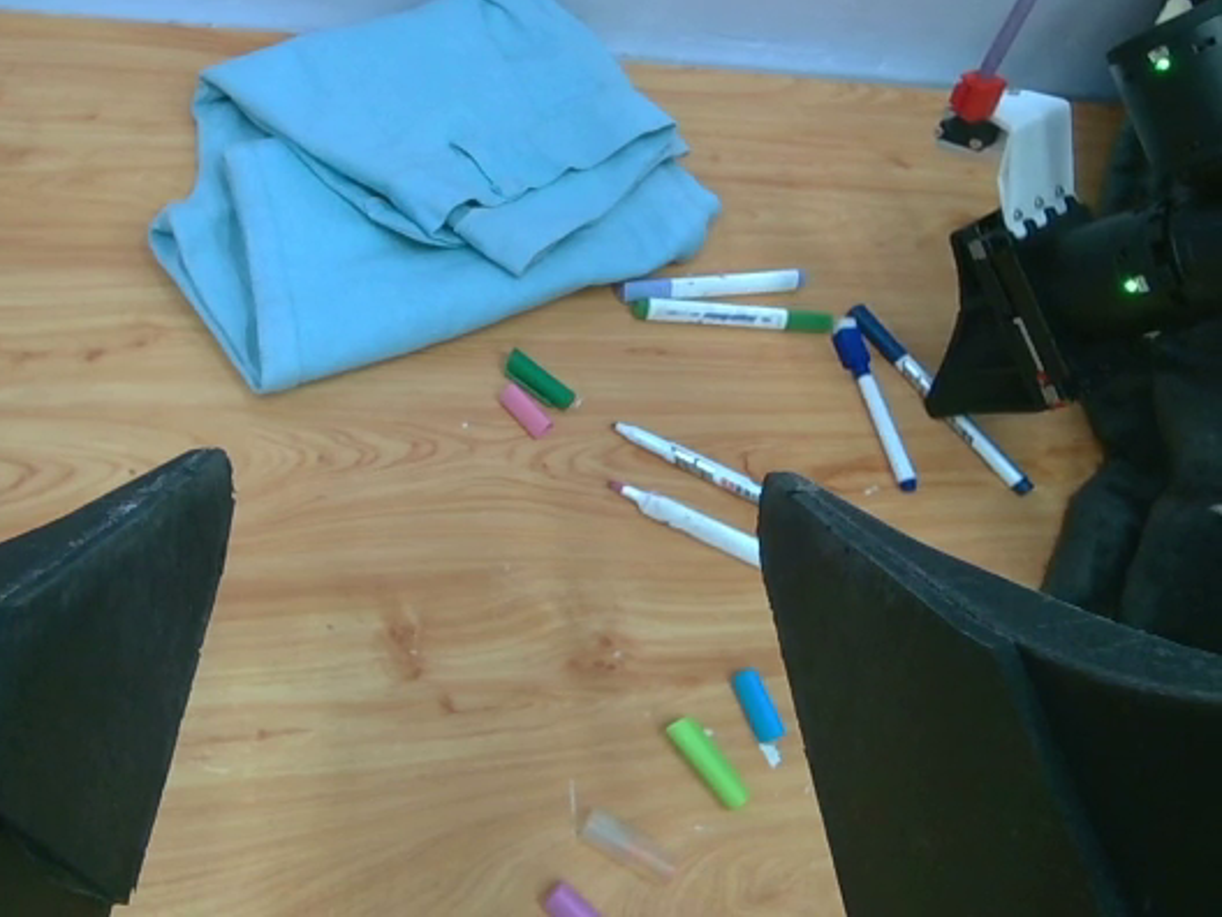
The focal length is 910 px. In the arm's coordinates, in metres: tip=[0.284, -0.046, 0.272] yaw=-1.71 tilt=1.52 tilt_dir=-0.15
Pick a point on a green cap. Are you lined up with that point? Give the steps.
Green cap: pixel (690, 737)
Spot straight below the gripper: (382, 806)
Error right in the picture ≈ 0.128 m
Error up in the picture ≈ 0.033 m
Picture right, in the arm's axes = (cos(yaw), sin(yaw)) = (cos(-1.71), sin(-1.71)) = (-0.139, -0.990)
Picture up, in the arm's axes = (-sin(yaw), cos(yaw)) = (0.990, -0.139)
Move = error right × picture right + error up × picture up = 0.128 × (-0.139, -0.990) + 0.033 × (0.990, -0.139) = (0.015, -0.131) m
New position = tip + move = (0.284, -0.046) + (0.015, -0.131) = (0.299, -0.177) m
Length of the move = √(0.015² + (-0.131)²) = 0.132 m
Lined up (within 0.02 m)? 0.132 ≥ 0.02, so no
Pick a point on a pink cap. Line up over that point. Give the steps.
Pink cap: pixel (519, 406)
Spot straight below the gripper: (382, 806)
Error right in the picture ≈ 0.051 m
Error up in the picture ≈ 0.192 m
Picture right, in the arm's axes = (cos(yaw), sin(yaw)) = (cos(-1.71), sin(-1.71)) = (-0.139, -0.990)
Picture up, in the arm's axes = (-sin(yaw), cos(yaw)) = (0.990, -0.139)
Move = error right × picture right + error up × picture up = 0.051 × (-0.139, -0.990) + 0.192 × (0.990, -0.139) = (0.183, -0.077) m
New position = tip + move = (0.284, -0.046) + (0.183, -0.077) = (0.467, -0.123) m
Length of the move = √(0.183² + (-0.077)²) = 0.199 m
Lined up before moving (within 0.02 m)? 0.199 ≥ 0.02, so no
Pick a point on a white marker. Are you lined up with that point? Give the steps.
White marker: pixel (848, 343)
Spot straight below the gripper: (382, 806)
Error right in the picture ≈ 0.246 m
Error up in the picture ≈ 0.260 m
Picture right, in the arm's axes = (cos(yaw), sin(yaw)) = (cos(-1.71), sin(-1.71)) = (-0.139, -0.990)
Picture up, in the arm's axes = (-sin(yaw), cos(yaw)) = (0.990, -0.139)
Move = error right × picture right + error up × picture up = 0.246 × (-0.139, -0.990) + 0.260 × (0.990, -0.139) = (0.223, -0.280) m
New position = tip + move = (0.284, -0.046) + (0.223, -0.280) = (0.507, -0.326) m
Length of the move = √(0.223² + (-0.280)²) = 0.358 m
Lined up (within 0.02 m)? 0.358 ≥ 0.02, so no
